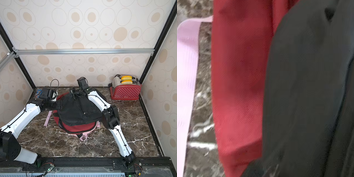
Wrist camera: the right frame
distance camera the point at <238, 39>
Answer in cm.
17.1 cm, roughly.
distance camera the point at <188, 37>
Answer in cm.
27.3 cm, roughly.
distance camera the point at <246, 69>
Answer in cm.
17.7 cm, roughly.
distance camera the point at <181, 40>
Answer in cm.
27.2 cm, roughly.
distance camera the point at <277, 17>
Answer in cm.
17.4 cm, roughly.
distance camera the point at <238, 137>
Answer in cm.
18.3 cm, roughly.
